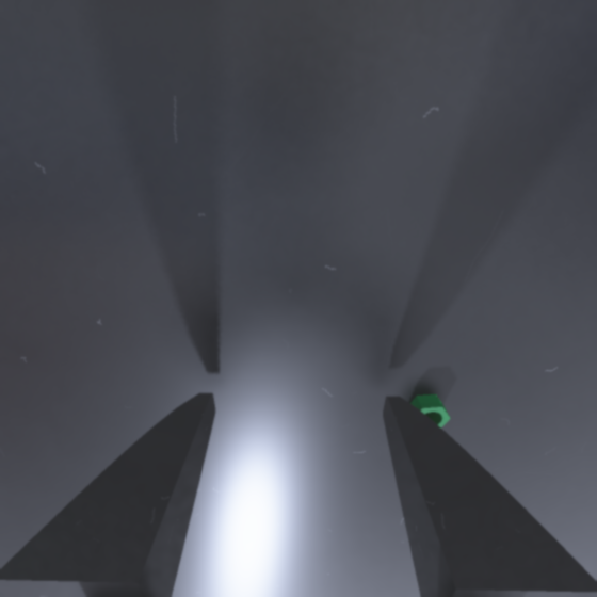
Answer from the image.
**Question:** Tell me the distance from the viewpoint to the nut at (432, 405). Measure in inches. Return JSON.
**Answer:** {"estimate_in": 4.9}

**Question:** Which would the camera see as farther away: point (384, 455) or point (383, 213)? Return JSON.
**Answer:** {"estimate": "point (384, 455)"}

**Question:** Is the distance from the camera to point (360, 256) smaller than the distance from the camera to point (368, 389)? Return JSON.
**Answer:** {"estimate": true}

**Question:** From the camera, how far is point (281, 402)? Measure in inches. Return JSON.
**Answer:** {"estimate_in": 5.2}

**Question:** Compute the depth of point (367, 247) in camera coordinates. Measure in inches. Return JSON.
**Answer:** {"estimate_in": 3.9}

